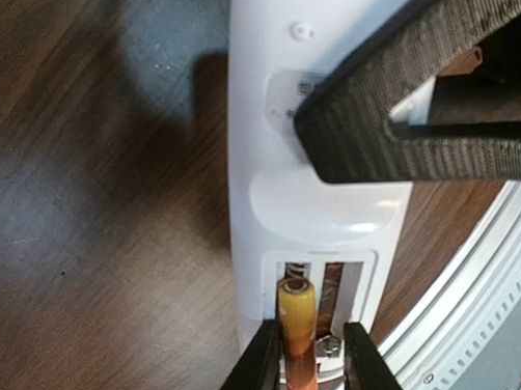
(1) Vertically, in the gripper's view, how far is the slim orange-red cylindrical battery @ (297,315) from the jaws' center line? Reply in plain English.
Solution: The TCP, moving up or down in the tool frame to center on the slim orange-red cylindrical battery @ (297,315), needs to go 0.5 inches up.
